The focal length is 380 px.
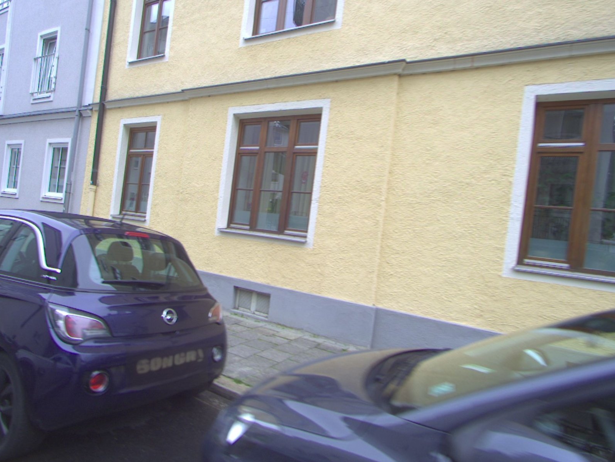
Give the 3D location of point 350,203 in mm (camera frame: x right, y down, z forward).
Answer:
(618, -381, 5581)

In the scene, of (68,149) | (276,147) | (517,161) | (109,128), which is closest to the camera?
(517,161)

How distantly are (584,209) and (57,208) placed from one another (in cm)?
1073

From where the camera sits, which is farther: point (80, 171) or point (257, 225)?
point (80, 171)

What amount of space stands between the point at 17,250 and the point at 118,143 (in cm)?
646

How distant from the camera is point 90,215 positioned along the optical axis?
8.58 metres

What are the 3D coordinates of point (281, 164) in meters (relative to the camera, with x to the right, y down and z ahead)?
(-0.48, -1.18, 6.99)

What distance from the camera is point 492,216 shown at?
4754mm

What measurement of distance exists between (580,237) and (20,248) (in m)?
5.49

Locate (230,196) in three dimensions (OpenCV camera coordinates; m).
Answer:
(-1.40, -0.59, 6.80)

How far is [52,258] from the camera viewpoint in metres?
2.40

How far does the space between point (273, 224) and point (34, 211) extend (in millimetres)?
7663

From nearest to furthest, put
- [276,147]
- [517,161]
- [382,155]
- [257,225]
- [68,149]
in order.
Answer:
1. [517,161]
2. [382,155]
3. [257,225]
4. [276,147]
5. [68,149]

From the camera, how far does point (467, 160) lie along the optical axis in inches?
193

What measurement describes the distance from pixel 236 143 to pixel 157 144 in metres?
2.07

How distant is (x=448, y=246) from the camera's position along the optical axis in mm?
4954

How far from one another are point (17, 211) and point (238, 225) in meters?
7.87

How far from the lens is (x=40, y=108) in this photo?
10.2 m

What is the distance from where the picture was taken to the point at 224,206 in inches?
265

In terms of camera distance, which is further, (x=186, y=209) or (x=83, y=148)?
(x=83, y=148)

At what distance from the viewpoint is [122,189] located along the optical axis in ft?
27.8

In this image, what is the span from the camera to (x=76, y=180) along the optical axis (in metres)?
9.15

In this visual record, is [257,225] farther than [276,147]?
No
